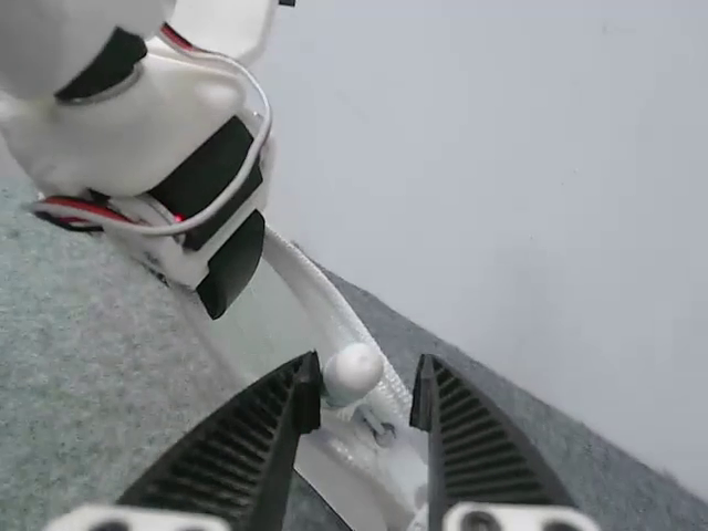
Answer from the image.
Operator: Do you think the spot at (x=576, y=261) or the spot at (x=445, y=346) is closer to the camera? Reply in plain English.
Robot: Going with the spot at (x=576, y=261).
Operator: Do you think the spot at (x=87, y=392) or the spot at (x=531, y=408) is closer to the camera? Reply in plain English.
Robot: Going with the spot at (x=87, y=392).
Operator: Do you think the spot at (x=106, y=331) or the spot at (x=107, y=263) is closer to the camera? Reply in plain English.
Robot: Going with the spot at (x=106, y=331).
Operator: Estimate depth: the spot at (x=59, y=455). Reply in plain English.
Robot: 29.8 cm, roughly.
